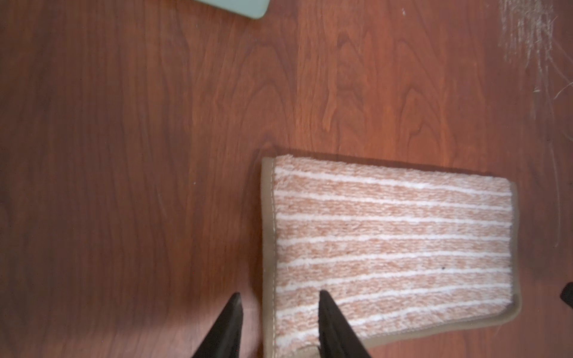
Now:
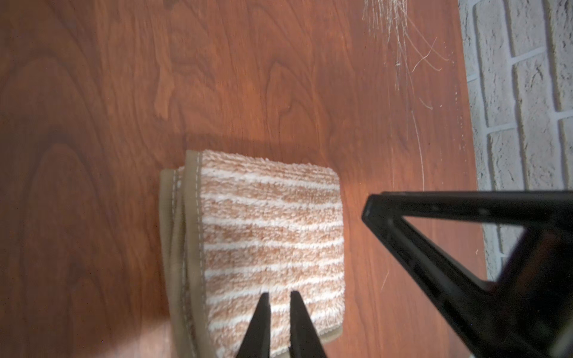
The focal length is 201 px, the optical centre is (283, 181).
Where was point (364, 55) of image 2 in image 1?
[496, 81]
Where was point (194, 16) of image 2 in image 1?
[355, 53]
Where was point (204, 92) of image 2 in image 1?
[355, 112]
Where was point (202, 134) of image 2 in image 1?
[350, 146]
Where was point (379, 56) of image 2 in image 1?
[514, 82]
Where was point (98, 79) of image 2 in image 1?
[294, 99]
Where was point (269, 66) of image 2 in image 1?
[405, 92]
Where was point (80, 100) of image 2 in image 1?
[283, 114]
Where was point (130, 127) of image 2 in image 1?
[306, 135]
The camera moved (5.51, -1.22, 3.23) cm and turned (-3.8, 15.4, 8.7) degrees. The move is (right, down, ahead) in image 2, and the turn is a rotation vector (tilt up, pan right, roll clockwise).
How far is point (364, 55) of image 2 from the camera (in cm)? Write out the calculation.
Same point in image 1: (496, 81)
Lens distortion: small, but non-square pixels can throw off triangulation
Depth ~ 22.2 cm
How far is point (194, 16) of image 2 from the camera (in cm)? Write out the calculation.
Same point in image 1: (355, 53)
Lens distortion: small, but non-square pixels can throw off triangulation
Depth ~ 12.8 cm
